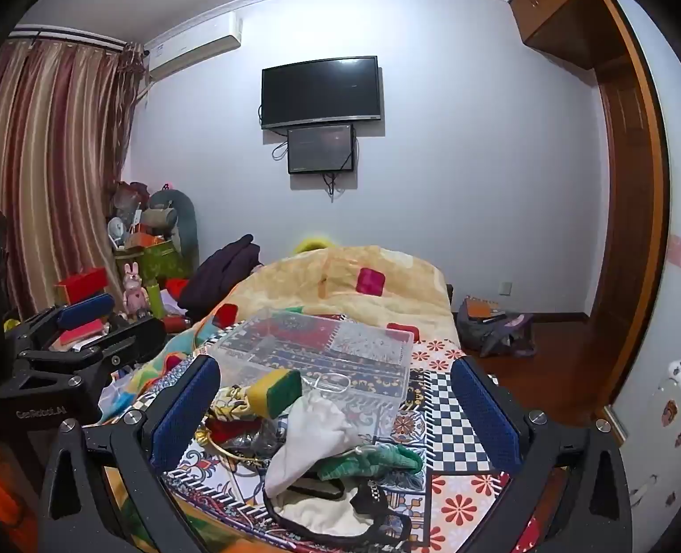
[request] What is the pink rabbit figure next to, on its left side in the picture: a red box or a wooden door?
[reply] A red box
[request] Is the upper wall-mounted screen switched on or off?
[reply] The upper screen appears to be switched off, as it is dark.
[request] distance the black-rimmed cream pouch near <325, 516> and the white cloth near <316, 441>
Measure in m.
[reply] 0.080
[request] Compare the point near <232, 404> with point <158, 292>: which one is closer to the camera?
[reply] point near <232, 404>
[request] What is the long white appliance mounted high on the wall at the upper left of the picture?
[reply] It is an air conditioner.
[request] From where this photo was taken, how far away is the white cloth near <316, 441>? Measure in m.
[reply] 0.204
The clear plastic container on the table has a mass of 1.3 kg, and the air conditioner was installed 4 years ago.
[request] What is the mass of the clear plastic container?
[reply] 1.3 kg
